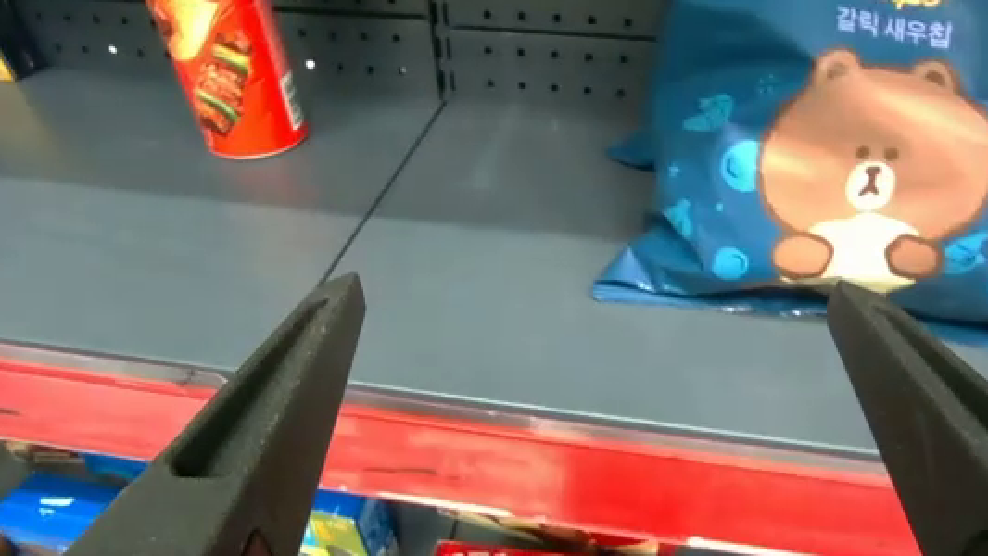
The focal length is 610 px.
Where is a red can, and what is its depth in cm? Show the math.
Location: (212, 15)
Edges: (179, 80), (278, 38)
Span in the image = sqrt((278 - 179)**2 + (80 - 38)**2) = 108 px
Actual span ~ 6.7 cm
Depth = focal length * actual span / span in the image = 610 * 6.7 / 108 = 37.8 cm
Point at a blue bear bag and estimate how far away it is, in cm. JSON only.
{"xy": [862, 99], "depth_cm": 22.0}
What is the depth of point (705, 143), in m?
0.253
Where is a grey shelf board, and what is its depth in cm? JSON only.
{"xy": [512, 212], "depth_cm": 35.5}
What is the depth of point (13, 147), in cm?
42.7
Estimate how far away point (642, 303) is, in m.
0.292
